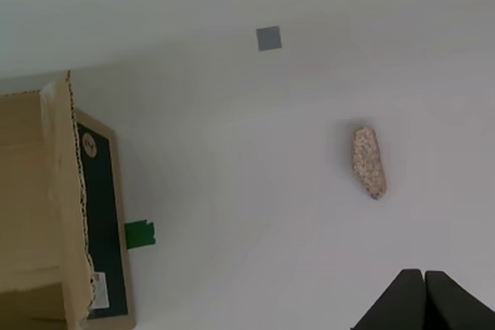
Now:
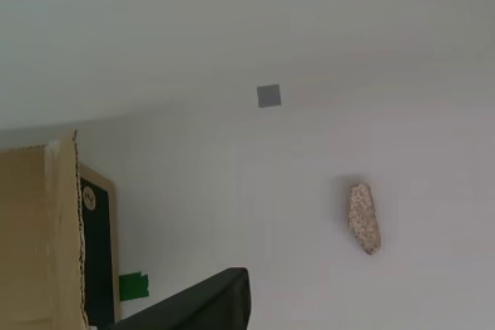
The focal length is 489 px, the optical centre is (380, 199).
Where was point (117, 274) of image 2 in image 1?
[122, 223]
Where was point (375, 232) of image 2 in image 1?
[380, 176]
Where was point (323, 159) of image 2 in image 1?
[328, 105]
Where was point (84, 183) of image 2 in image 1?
[83, 129]
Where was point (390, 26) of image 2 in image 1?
out of view
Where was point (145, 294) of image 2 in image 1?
[152, 241]
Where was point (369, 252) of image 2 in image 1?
[374, 197]
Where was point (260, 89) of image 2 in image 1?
[259, 31]
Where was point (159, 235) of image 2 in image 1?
[163, 184]
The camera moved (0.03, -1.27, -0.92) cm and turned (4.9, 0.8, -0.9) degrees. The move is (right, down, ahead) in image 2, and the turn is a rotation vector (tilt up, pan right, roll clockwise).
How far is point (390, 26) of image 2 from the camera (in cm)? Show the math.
Match in image 1: out of view, so can't triangulate
Depth ≈ 55.7 cm
